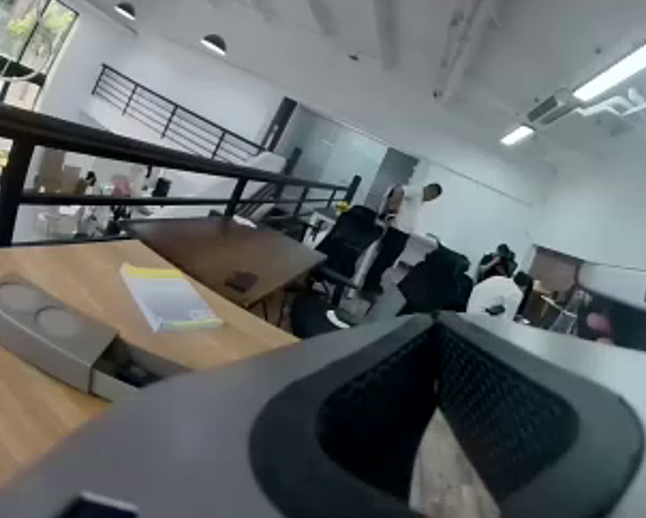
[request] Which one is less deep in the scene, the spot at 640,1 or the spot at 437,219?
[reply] The spot at 640,1
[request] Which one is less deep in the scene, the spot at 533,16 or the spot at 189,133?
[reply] The spot at 533,16
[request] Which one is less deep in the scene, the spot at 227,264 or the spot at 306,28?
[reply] The spot at 227,264
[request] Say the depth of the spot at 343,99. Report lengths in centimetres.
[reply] About 550 centimetres
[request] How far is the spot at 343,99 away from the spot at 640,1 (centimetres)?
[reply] About 497 centimetres
